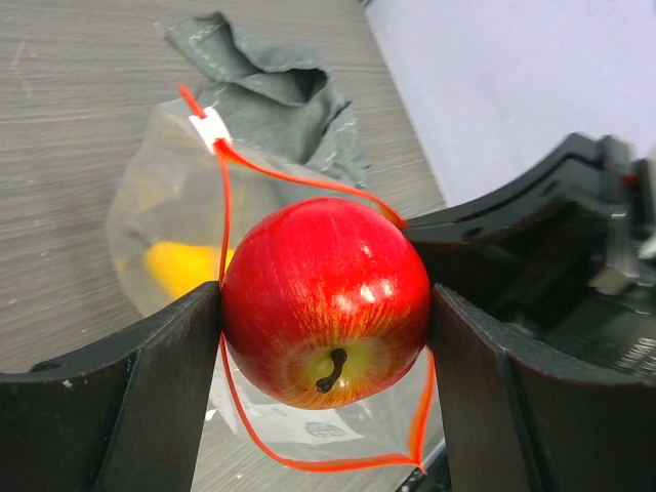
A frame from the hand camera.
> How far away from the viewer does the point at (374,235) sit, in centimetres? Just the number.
12.9
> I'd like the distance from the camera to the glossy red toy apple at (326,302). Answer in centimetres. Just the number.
11.5
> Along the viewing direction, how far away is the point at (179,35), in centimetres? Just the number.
46.1
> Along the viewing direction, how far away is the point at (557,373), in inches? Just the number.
2.7
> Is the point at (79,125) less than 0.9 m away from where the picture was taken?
Yes.
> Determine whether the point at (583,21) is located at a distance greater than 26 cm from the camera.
Yes.
